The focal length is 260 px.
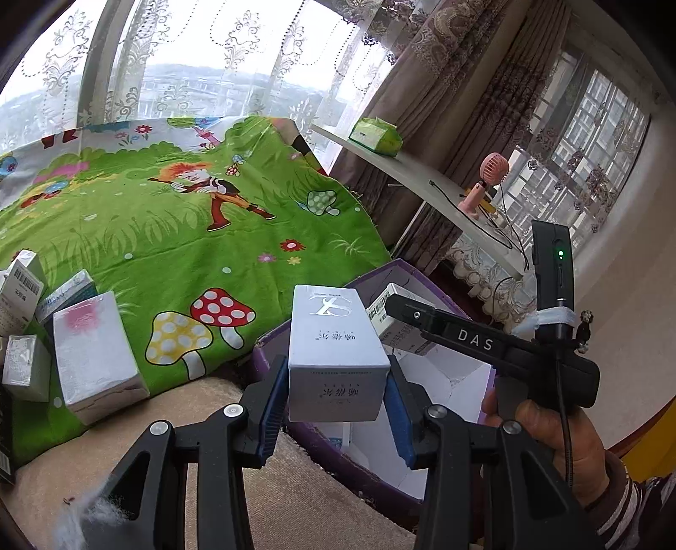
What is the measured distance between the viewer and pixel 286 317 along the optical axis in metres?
0.258

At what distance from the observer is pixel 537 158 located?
110.6 cm

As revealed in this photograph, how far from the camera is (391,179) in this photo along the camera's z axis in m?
1.214

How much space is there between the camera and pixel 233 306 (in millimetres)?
242

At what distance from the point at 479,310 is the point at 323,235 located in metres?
1.633

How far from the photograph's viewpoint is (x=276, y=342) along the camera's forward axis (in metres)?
0.233

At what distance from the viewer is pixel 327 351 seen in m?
0.104

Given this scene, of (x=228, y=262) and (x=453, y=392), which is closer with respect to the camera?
(x=228, y=262)

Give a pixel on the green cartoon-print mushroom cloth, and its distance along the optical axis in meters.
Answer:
(190, 237), 0.284 meters

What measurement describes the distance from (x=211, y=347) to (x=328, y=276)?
0.173 meters

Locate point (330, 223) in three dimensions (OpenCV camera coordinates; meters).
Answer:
(-0.013, -0.087, 0.437)

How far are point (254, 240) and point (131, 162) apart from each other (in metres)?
0.360

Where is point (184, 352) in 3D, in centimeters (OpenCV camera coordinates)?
(-12.7, 6.2, 18.2)

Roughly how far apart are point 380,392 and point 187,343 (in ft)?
0.554

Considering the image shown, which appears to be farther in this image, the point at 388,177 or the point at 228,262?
the point at 388,177

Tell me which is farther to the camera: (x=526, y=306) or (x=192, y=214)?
(x=526, y=306)

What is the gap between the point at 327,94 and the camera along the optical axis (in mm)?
707

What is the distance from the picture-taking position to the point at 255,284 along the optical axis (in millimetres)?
274

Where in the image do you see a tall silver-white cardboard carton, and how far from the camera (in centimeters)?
[336, 359], 10.1 centimeters
